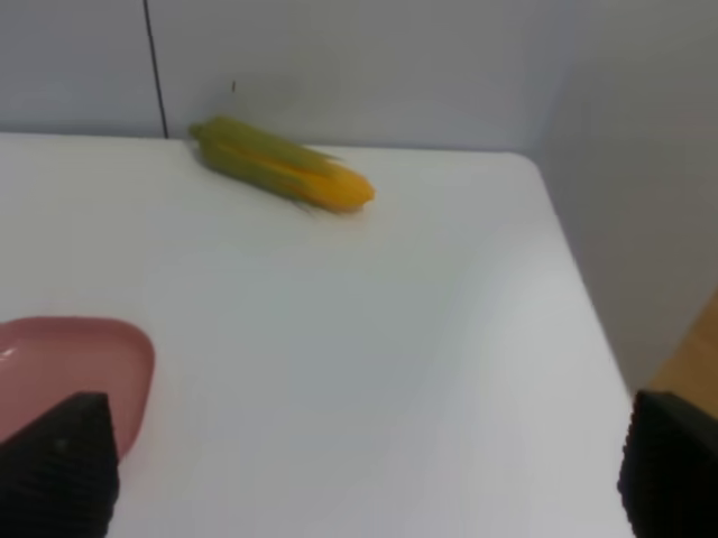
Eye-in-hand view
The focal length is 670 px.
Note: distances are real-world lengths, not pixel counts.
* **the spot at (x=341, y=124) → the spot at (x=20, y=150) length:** 32 cm.
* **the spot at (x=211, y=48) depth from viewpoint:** 65 cm.
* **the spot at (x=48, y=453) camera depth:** 9 cm.
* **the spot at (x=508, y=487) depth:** 45 cm.
